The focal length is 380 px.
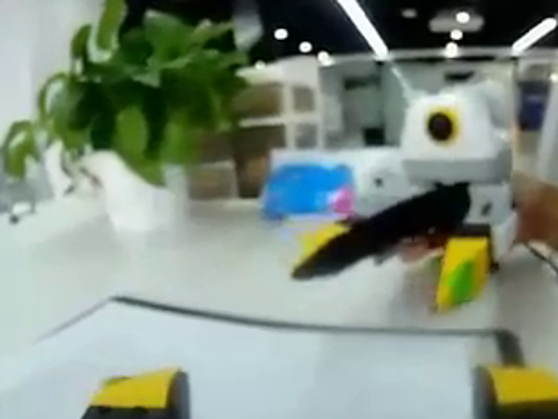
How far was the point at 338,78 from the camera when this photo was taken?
5030 mm

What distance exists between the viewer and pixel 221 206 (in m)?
0.682

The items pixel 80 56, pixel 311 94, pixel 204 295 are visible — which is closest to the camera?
pixel 204 295

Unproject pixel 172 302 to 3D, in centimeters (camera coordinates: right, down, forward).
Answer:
(-9.2, 7.9, 31.3)

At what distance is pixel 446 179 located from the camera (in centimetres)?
27.1

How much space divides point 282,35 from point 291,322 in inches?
208.07

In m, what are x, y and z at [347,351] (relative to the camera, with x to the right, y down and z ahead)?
(0.040, 0.086, 0.218)

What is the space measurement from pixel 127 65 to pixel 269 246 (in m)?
0.298

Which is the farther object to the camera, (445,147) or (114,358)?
(445,147)

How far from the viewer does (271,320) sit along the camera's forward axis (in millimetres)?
268

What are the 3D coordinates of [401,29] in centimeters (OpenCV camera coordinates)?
(161.9, -244.4, 461.3)

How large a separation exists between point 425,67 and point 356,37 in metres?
1.033

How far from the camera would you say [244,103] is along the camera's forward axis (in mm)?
629

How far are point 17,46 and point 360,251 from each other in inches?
135.52

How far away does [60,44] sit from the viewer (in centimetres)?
265.7

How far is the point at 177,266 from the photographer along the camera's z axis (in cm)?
40.3

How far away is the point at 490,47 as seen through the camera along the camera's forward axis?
14.124 ft

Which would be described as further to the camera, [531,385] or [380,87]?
[380,87]

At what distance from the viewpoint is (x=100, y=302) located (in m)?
0.319

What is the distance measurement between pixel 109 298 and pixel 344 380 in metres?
0.233

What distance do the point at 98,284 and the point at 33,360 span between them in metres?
0.146

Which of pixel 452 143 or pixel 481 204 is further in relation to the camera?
pixel 452 143

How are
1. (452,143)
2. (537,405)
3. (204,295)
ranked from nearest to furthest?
(537,405), (452,143), (204,295)
